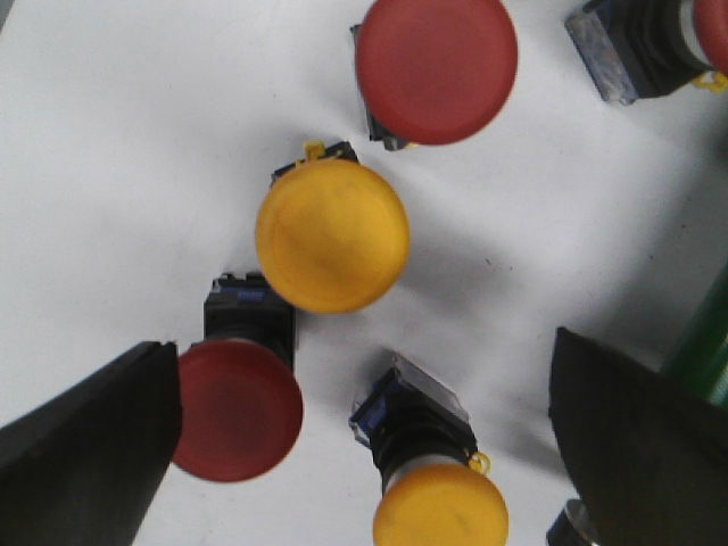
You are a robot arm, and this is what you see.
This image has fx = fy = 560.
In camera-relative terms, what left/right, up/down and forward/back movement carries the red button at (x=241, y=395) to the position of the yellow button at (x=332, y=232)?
right: 2.3 cm, up: 4.1 cm, back: 0.6 cm

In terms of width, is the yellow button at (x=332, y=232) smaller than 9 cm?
yep

